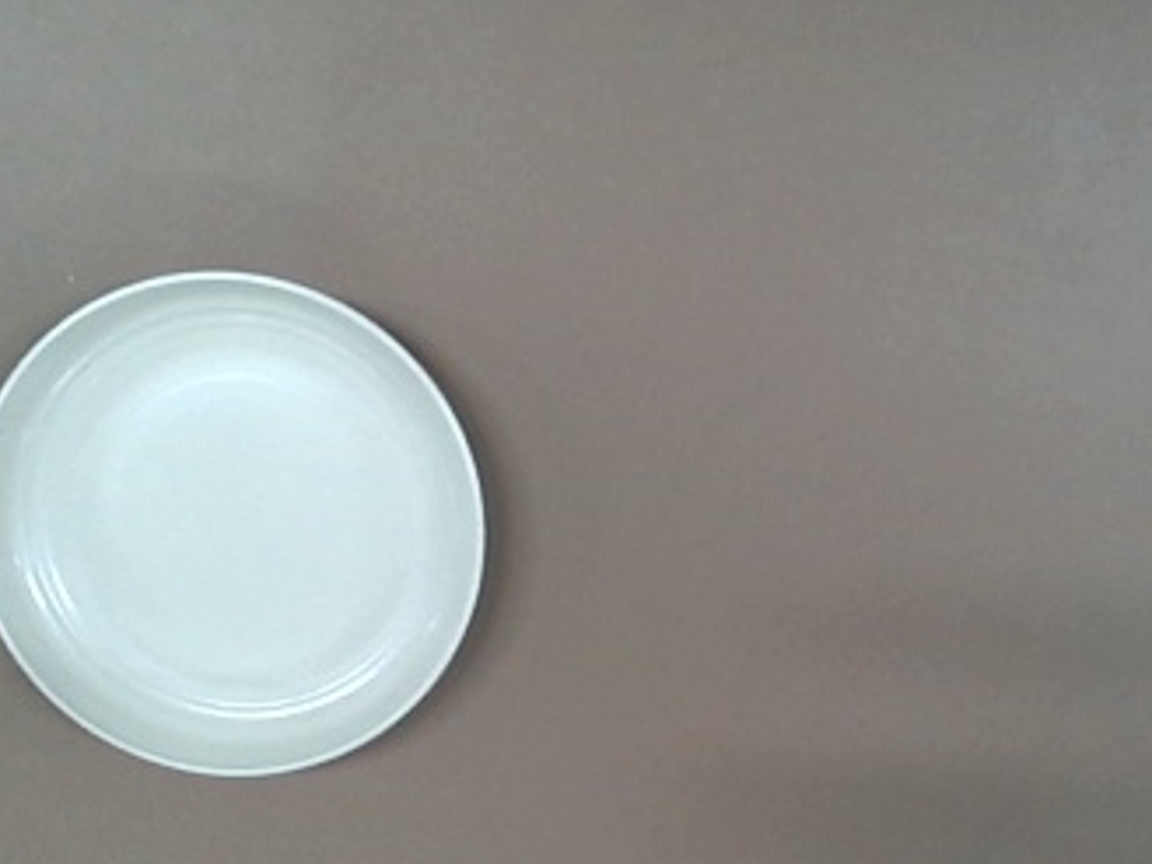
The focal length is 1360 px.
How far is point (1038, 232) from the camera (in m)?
0.528
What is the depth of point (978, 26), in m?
0.512
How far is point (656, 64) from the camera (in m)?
0.513
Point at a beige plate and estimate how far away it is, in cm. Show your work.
Location: (232, 522)
Edges: (227, 274), (227, 774)
Apparent size = 774 − 274 = 500 px
Real size ≈ 20.0 cm
Depth = focal length × real size / apparent size = 1360 × 20.0 / 500 = 54.4 cm
